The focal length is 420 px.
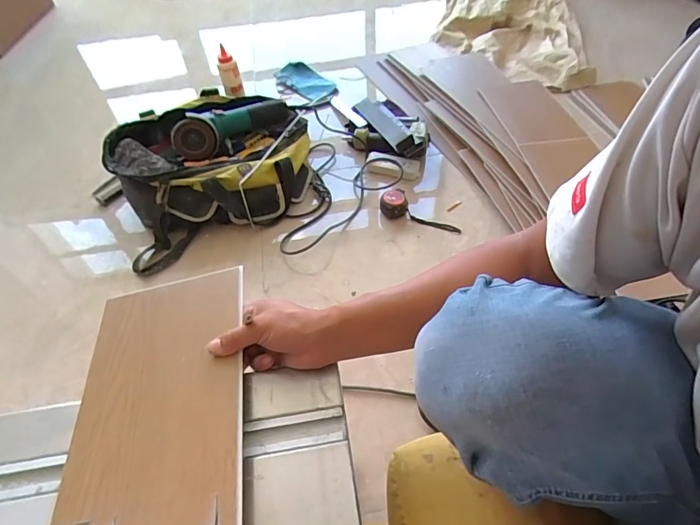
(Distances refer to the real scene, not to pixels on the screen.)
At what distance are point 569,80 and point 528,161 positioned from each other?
0.456 m

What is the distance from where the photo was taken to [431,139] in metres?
1.101

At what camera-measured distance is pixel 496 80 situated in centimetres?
121.6

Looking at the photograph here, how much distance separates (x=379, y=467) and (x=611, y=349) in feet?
1.573

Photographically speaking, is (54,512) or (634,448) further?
(54,512)

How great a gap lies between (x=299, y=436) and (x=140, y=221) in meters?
0.768

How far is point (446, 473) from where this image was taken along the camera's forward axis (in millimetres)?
440

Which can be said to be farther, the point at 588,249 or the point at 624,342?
the point at 588,249

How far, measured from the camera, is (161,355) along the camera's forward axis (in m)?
0.478

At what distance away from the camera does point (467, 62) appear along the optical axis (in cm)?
130.5

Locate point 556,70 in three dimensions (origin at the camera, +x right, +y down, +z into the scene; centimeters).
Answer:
(62.8, -58.4, 129.4)

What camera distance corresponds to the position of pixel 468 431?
273 millimetres

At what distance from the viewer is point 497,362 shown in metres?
0.263

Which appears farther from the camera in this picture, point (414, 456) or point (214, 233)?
point (214, 233)

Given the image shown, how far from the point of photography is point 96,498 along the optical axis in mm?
394

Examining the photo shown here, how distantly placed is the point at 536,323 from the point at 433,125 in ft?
3.034

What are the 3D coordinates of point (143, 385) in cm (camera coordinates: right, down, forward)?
(-22.3, 13.3, 45.8)

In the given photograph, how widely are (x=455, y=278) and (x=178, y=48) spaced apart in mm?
2433

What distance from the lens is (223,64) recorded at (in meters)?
1.107

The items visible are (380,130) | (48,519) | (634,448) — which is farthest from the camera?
(380,130)

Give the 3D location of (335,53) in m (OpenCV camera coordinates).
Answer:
(-0.090, -1.321, 2.686)

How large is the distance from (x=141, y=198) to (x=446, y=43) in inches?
41.82

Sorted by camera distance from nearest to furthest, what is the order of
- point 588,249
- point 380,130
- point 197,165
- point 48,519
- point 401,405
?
point 588,249 → point 48,519 → point 401,405 → point 197,165 → point 380,130
